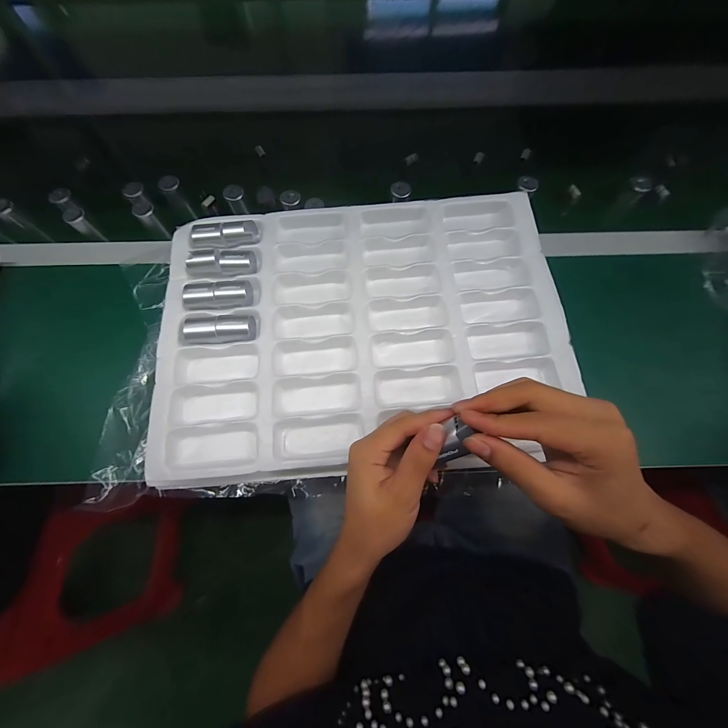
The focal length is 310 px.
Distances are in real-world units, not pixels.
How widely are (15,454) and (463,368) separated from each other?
558 mm

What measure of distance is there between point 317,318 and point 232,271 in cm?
11.8

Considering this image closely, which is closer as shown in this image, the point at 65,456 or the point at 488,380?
the point at 488,380

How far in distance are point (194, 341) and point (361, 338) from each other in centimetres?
18.6

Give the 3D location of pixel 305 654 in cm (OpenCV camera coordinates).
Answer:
(-5.4, 26.5, 28.0)

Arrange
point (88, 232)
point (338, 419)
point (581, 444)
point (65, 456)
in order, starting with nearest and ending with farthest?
1. point (581, 444)
2. point (338, 419)
3. point (65, 456)
4. point (88, 232)

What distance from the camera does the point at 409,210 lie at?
1.302 feet

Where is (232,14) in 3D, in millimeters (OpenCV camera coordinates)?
(-755, -2000, 1752)

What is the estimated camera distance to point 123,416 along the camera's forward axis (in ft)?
1.195

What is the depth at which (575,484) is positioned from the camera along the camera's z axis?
0.642 feet

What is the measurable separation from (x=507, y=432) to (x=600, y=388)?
40.8 centimetres

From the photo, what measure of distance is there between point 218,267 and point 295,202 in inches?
6.70

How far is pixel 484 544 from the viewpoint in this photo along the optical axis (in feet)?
1.438

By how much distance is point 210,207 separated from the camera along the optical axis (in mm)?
475

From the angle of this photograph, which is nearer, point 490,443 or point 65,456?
point 490,443

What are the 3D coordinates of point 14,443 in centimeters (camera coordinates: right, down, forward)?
(-43.6, 9.9, 38.2)

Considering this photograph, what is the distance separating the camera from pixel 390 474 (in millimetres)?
243

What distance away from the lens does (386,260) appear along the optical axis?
0.390m

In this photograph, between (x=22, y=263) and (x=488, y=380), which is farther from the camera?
(x=22, y=263)

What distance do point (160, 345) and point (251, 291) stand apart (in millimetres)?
118

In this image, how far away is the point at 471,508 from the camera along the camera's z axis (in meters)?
0.462

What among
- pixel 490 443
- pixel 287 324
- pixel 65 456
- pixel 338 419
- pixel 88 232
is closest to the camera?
pixel 490 443

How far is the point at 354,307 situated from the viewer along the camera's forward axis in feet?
1.180
